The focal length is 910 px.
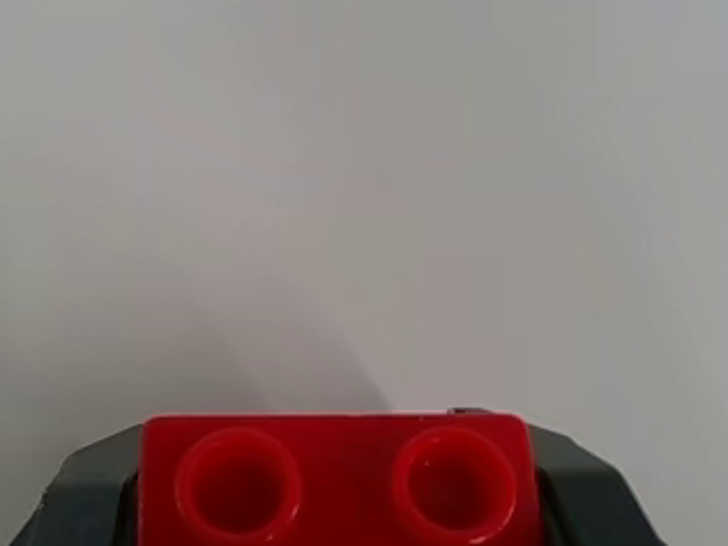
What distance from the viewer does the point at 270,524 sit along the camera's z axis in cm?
6.7

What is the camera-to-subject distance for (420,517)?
0.225 feet

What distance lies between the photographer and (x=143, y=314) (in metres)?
0.108

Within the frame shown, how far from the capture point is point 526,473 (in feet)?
0.238

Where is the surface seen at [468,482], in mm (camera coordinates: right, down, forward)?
(8, 17, 72)

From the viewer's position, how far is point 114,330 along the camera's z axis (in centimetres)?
10.8

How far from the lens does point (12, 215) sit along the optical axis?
0.111 metres

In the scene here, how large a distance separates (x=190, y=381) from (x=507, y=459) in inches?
1.85

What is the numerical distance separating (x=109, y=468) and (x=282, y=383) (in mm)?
37

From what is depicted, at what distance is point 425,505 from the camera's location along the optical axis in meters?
0.071

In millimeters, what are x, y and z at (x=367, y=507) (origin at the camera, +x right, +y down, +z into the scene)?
(0, 18, 70)

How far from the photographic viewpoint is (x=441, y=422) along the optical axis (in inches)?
2.89

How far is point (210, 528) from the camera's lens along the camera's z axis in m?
0.066

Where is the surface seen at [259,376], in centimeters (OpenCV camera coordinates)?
(-1.3, 1.3, 10.9)
